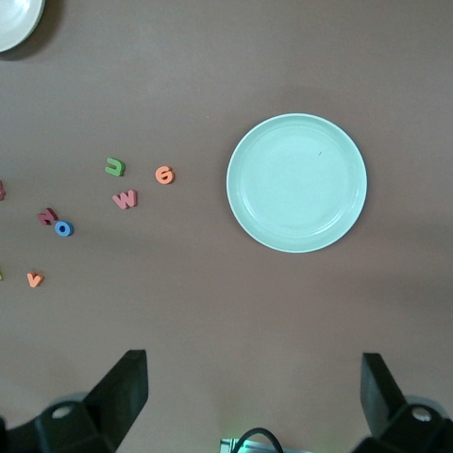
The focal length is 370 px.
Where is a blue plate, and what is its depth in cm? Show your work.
Position in the image: (296, 179)
Opposite edges: (226, 183), (366, 183)
Size in the image = 366 − 226 = 140 px
Actual size ≈ 19.8 cm
Distance from the camera = focal length × actual size / size in the image = 370 × 19.8 / 140 = 52.3 cm
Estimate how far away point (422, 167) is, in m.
0.521
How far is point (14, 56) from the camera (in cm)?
52.3
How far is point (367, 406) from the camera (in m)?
0.136
